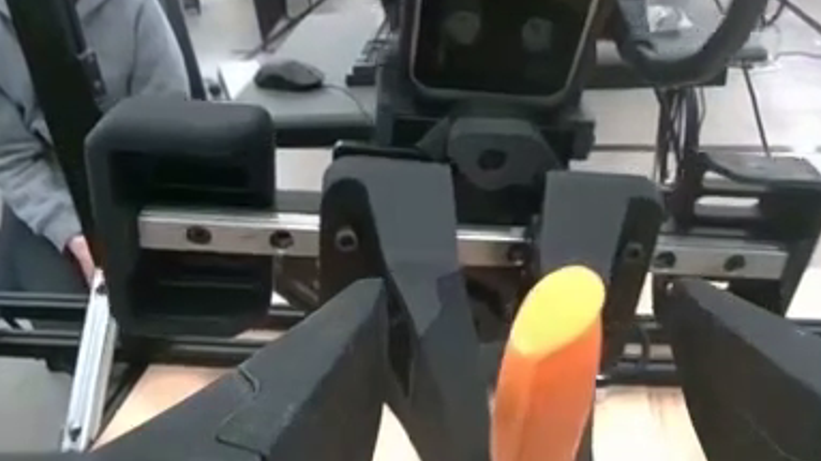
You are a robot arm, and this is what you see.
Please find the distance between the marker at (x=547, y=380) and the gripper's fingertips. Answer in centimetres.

about 1.7 centimetres

